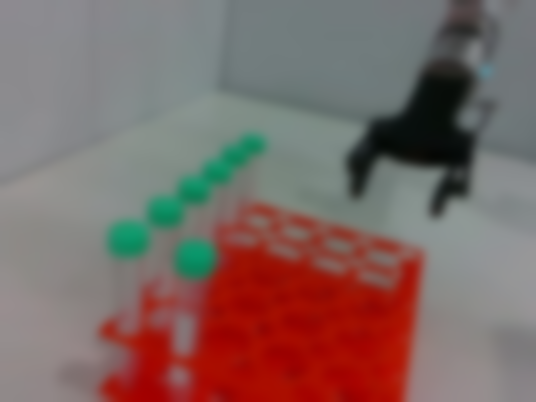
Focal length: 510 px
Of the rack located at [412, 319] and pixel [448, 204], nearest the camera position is the rack located at [412, 319].
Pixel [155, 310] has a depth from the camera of 311 mm.
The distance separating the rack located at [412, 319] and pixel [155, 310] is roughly 165 mm.
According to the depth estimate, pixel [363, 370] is 291 mm from the camera.
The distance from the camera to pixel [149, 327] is 297 mm.
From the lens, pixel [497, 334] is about 430 mm away.
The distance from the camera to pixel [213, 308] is 330 mm.
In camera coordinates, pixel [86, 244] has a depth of 454 mm.
